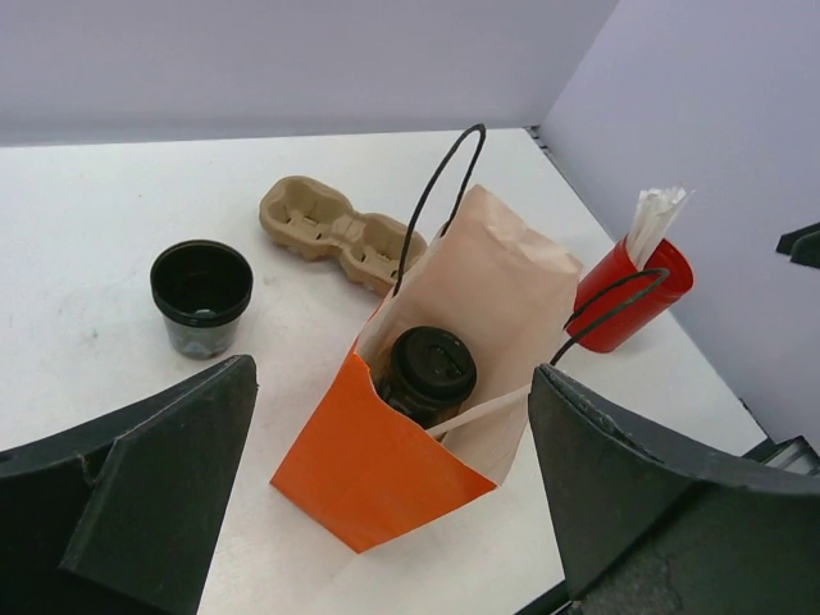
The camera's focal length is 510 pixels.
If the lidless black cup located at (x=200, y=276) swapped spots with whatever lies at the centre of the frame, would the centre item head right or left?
left

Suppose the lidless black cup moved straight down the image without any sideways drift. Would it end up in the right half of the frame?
no

